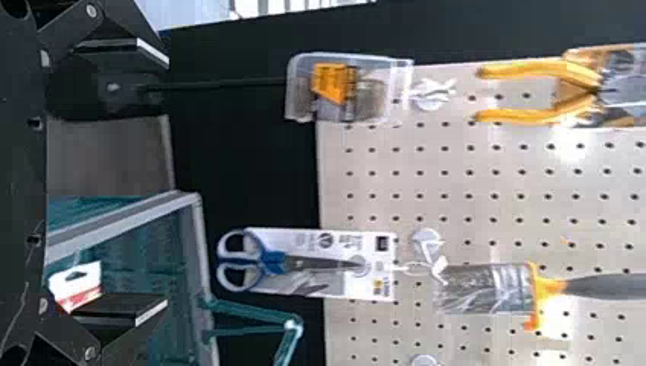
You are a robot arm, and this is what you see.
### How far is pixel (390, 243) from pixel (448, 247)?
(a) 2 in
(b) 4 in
(b) 4 in

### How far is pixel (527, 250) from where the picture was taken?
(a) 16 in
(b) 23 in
(a) 16 in

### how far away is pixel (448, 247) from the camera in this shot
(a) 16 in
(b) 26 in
(a) 16 in

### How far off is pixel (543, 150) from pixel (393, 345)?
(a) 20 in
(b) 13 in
(b) 13 in

